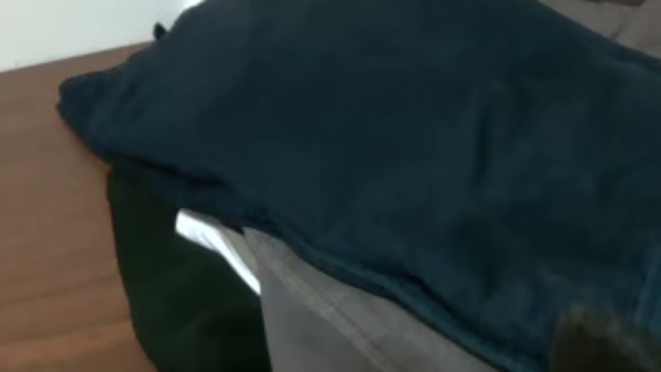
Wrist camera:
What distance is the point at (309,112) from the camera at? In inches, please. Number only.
13.8
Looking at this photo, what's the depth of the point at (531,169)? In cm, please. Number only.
31.9
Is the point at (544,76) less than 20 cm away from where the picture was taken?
No
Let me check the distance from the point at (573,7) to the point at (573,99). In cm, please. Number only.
15.5
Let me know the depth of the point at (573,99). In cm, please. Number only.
35.9
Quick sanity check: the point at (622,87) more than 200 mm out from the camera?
Yes
